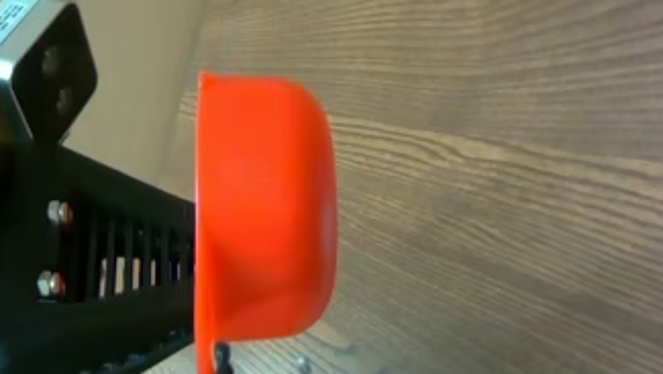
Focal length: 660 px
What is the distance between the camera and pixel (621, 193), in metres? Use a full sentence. Relative to the camera, pixel (621, 193) sits at a depth of 0.358 metres.
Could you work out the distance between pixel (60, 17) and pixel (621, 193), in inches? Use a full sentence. The real-world distance between pixel (60, 17) and pixel (621, 193) is approximately 11.2 inches.
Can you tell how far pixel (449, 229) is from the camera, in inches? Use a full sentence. Looking through the camera, pixel (449, 229) is about 17.3 inches away.
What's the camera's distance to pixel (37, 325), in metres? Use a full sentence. From the viewpoint of this photo, pixel (37, 325) is 0.143 metres away.
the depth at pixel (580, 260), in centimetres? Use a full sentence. From the viewpoint of this photo, pixel (580, 260) is 36.7 centimetres away.
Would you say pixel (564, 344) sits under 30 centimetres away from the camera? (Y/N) N
